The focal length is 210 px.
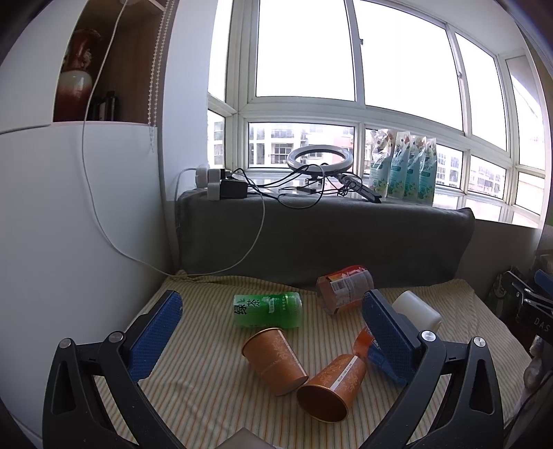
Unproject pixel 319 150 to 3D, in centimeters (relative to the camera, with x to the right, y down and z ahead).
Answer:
(19.6, -33.1, 83.8)

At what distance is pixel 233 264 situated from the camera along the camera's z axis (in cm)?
51.2

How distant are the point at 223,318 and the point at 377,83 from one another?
1.44m

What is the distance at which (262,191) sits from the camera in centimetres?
51.9

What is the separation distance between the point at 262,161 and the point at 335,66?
2.515 feet

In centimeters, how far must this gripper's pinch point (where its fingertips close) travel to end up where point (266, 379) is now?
18.2

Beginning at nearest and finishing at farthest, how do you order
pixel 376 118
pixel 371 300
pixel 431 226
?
pixel 371 300
pixel 431 226
pixel 376 118

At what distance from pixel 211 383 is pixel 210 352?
63 millimetres

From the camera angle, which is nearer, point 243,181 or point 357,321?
point 357,321

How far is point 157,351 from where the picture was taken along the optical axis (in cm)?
7.3

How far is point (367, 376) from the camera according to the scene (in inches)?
9.54

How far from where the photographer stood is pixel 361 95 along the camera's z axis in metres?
0.99

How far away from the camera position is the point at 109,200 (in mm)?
324

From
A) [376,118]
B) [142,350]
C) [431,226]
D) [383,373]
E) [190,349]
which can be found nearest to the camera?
[142,350]

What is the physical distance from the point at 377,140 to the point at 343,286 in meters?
0.50

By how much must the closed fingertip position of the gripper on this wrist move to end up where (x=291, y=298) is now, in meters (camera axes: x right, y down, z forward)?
(0.031, 0.083, 0.217)

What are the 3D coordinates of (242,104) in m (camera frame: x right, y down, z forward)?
(-0.173, -0.722, 1.071)

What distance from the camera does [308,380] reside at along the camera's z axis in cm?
25.1

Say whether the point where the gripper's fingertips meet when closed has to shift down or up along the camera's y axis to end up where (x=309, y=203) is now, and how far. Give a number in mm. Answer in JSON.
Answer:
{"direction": "up", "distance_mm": 92}

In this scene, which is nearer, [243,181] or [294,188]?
[243,181]

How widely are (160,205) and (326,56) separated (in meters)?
1.24

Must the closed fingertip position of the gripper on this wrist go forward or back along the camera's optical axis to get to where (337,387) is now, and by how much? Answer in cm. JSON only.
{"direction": "forward", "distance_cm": 4.9}

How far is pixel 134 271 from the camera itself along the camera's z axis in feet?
1.32

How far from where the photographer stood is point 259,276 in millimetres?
511

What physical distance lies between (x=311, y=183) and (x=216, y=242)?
36.4cm

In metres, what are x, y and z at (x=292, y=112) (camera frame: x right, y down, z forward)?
(0.109, -0.656, 1.067)

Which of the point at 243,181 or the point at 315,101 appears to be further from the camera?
the point at 315,101
